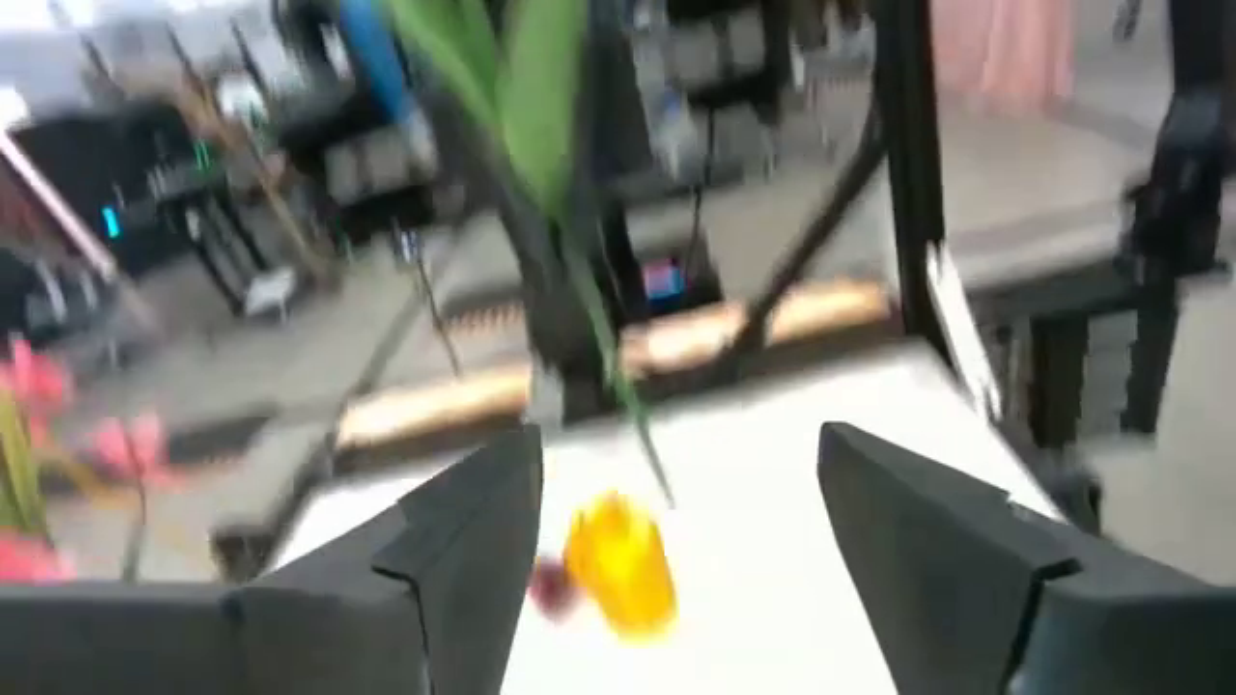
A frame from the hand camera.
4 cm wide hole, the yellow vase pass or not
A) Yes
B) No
B
